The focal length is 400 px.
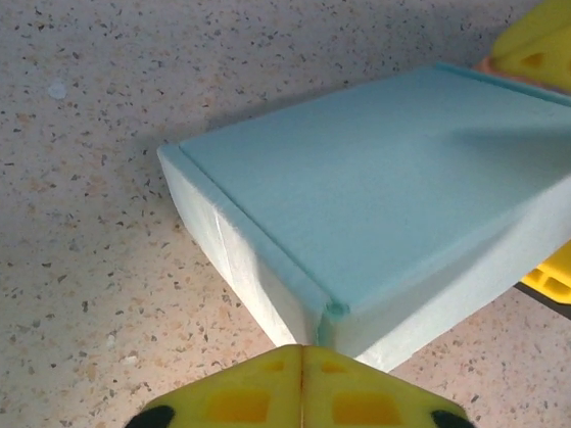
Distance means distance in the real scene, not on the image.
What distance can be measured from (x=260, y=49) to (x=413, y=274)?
16.6cm

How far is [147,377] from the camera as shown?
0.511 ft

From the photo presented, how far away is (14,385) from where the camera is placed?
5.60 inches

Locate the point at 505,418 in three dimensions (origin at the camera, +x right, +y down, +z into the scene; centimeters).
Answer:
(11.5, 10.7, 20.0)

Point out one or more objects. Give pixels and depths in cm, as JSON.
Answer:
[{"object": "box", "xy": [410, 193], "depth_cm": 11.6}]

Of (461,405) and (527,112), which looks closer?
(527,112)

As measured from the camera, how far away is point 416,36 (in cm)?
25.7

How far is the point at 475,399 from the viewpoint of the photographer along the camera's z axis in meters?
0.197

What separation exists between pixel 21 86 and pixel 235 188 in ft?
0.384

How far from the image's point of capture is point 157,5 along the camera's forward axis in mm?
204

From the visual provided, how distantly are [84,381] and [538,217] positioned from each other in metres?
0.167

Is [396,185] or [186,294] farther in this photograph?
[186,294]

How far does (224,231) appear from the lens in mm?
121

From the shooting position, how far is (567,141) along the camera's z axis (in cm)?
13.1

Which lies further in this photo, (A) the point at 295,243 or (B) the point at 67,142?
(B) the point at 67,142

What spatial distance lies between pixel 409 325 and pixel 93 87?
0.167 meters

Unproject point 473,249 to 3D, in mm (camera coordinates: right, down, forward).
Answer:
(49, 9, 103)

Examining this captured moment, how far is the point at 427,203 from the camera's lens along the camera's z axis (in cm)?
11.1
